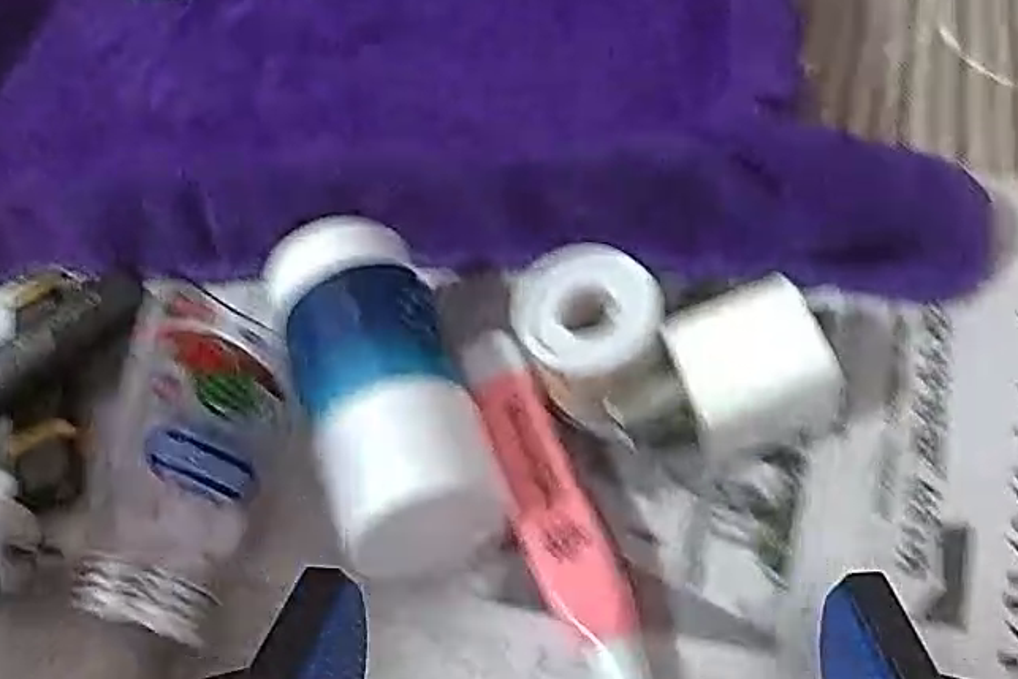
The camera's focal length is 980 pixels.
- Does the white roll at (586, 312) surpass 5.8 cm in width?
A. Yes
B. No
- B. No
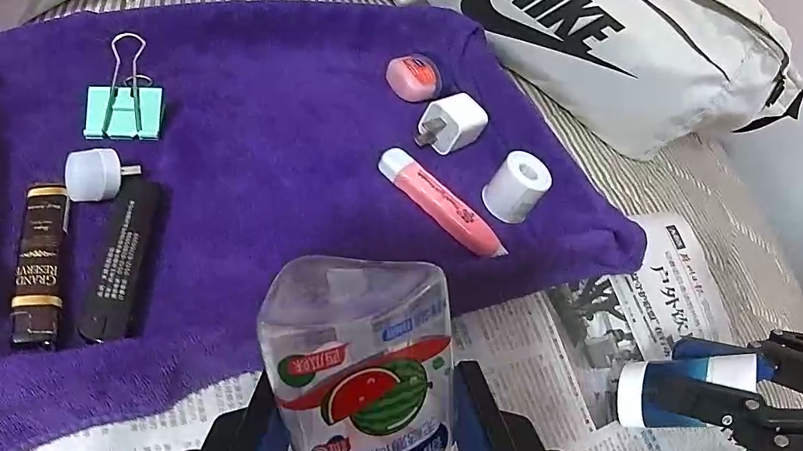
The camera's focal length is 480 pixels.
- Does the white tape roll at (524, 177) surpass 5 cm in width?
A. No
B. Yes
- A. No
